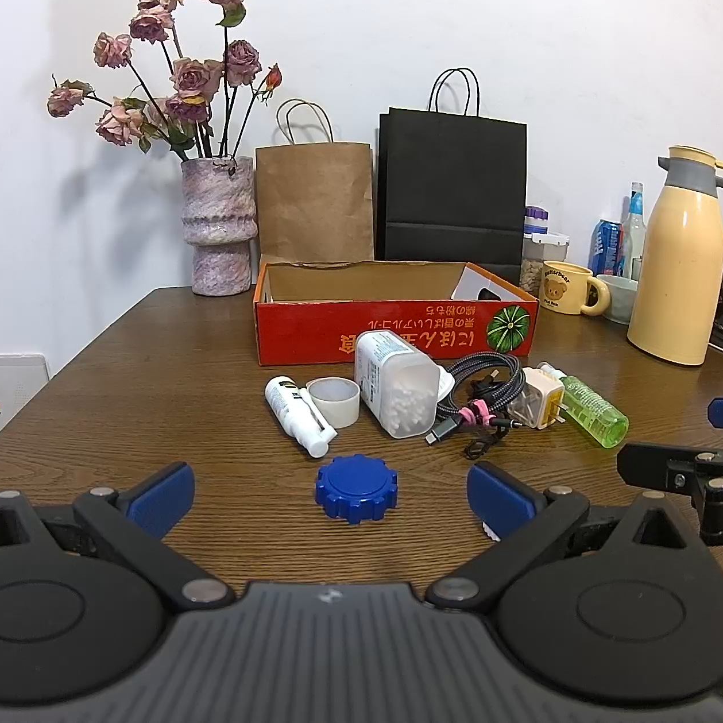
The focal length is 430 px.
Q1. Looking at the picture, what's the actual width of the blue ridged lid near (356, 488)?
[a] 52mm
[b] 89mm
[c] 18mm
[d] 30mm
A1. a

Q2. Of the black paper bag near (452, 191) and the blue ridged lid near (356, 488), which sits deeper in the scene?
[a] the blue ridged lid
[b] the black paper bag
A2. b

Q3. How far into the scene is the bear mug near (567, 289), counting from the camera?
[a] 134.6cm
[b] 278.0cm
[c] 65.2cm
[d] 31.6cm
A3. c

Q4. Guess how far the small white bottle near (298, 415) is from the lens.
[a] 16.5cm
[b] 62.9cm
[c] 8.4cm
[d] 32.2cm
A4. d

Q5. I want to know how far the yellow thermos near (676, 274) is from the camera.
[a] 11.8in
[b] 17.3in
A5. b

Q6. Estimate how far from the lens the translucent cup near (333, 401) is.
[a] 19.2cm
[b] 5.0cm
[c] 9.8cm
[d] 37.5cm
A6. d

